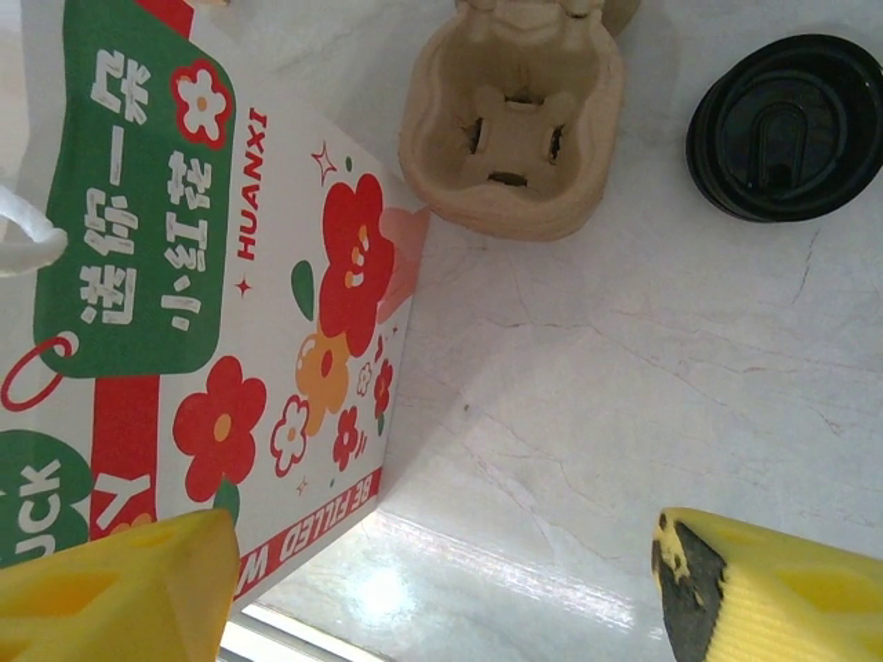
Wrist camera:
> sideways + vertical offset from gripper axis to the white paper bag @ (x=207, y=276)
[metres]
Go 0.072 metres to the left and 0.014 metres up.
> The black lid closer than 0.1 metres to the fingertips? Answer yes or no.
no
> What translation, sideways and vertical only, points the jaws at the pulp cup carrier? [metres]
Jog 0.040 metres to the right and 0.042 metres up.
